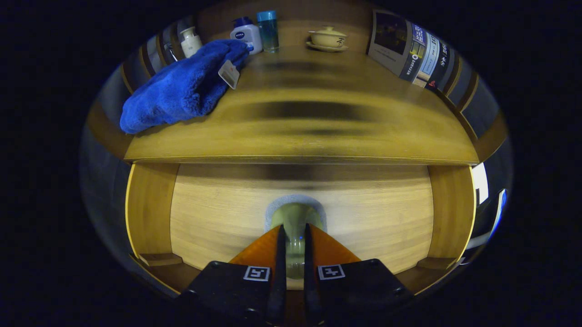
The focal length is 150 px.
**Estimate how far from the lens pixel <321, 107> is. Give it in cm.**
around 11.9 cm

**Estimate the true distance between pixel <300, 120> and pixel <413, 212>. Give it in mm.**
around 251 mm

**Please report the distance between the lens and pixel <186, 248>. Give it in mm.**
around 170 mm

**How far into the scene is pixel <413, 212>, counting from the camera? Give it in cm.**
around 18.6 cm

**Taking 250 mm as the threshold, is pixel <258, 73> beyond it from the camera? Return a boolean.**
false

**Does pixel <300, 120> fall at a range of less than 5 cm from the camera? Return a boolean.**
false

